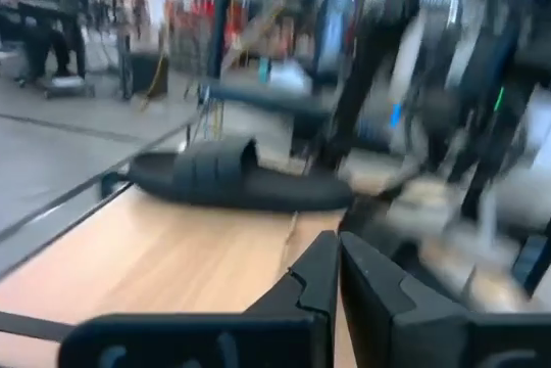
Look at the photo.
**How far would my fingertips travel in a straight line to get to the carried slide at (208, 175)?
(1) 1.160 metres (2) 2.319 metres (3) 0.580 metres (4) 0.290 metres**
4

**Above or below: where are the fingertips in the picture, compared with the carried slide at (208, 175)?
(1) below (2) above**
1

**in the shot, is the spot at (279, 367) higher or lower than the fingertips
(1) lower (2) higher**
1

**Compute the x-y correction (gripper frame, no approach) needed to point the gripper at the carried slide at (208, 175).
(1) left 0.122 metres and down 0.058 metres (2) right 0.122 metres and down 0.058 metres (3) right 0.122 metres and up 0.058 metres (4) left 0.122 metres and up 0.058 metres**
1

